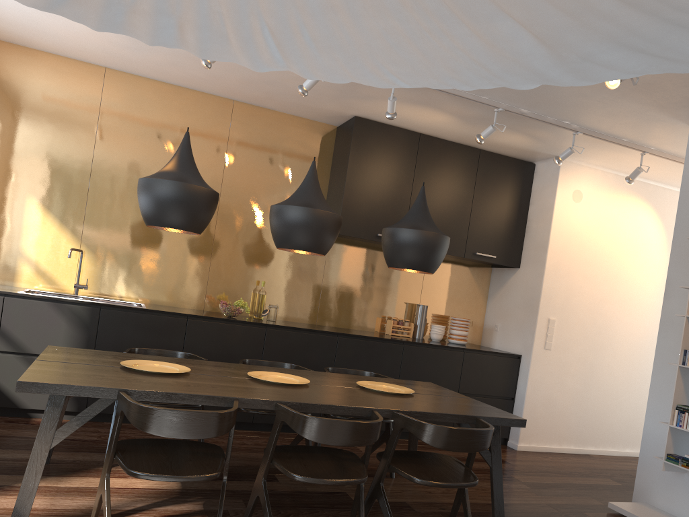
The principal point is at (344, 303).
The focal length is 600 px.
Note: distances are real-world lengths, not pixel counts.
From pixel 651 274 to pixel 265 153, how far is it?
4.04m

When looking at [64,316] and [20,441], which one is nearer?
[20,441]

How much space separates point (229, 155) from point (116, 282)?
1.48 m

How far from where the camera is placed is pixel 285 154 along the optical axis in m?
5.51

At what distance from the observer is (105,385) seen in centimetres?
254

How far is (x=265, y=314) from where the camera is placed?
5.20 metres

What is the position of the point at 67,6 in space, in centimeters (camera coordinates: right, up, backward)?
(-29, 31, -62)

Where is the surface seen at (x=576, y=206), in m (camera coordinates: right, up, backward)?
(2.21, 0.92, -5.67)

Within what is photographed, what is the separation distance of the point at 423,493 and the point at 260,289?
2480mm

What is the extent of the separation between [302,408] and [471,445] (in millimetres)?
821

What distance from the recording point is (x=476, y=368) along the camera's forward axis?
18.2 feet

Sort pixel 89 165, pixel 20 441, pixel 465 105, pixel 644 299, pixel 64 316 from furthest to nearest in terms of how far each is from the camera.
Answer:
pixel 644 299 > pixel 89 165 > pixel 465 105 > pixel 64 316 > pixel 20 441

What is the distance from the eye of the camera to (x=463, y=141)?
5556 mm

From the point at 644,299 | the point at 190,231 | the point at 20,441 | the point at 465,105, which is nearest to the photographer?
the point at 190,231

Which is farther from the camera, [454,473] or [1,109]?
[1,109]

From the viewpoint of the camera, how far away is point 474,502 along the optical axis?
386cm

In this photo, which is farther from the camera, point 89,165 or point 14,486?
point 89,165

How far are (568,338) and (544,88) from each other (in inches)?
103

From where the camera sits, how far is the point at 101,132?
4.95m

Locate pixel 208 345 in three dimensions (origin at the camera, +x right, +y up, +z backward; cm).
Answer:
(-107, -33, -468)

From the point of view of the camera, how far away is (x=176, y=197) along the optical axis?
2907mm

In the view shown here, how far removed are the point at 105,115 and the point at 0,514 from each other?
11.2 ft

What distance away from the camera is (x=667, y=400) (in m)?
4.19
